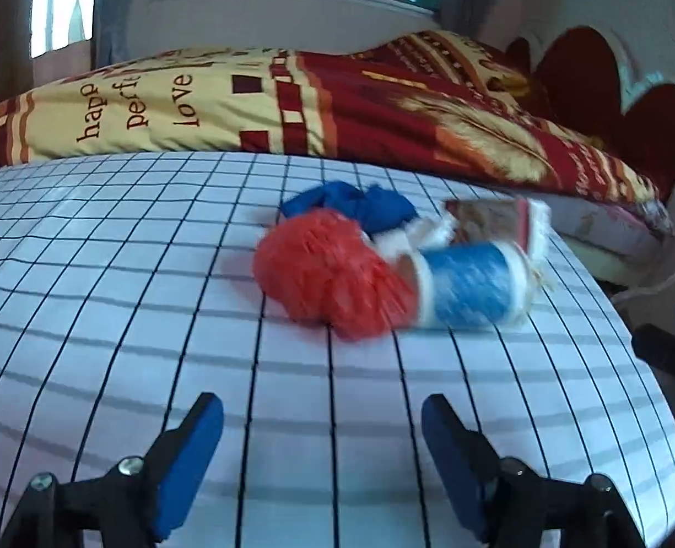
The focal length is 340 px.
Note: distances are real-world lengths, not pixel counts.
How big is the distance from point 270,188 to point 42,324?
0.27 m

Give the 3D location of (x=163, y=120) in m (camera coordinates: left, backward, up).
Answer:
(0.262, -0.434, 0.247)

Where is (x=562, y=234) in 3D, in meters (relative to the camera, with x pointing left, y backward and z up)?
(-0.523, -0.654, 0.105)

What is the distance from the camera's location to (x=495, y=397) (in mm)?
197

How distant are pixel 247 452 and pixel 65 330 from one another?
15.7cm

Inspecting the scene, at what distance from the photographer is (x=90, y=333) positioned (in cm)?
18.0

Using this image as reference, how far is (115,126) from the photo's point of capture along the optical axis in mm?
418

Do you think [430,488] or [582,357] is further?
[582,357]

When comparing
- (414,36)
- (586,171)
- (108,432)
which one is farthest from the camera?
(414,36)

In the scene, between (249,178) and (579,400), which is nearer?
(579,400)

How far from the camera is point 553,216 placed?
614 millimetres

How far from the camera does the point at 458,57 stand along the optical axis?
3.819ft

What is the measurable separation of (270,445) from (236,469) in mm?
22

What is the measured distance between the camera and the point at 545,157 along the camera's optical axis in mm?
540

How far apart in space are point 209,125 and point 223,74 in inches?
3.58

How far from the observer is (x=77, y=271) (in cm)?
22.1

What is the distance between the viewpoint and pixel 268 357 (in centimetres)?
19.7

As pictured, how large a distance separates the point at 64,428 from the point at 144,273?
137mm

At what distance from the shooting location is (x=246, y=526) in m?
0.12

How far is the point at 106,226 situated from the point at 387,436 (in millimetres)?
309

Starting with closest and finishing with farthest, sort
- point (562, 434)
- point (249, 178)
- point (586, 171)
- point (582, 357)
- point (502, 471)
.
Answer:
point (502, 471) → point (562, 434) → point (582, 357) → point (249, 178) → point (586, 171)

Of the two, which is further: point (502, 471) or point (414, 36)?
point (414, 36)

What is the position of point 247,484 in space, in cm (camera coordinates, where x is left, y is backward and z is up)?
(4.3, -13.4, -10.0)
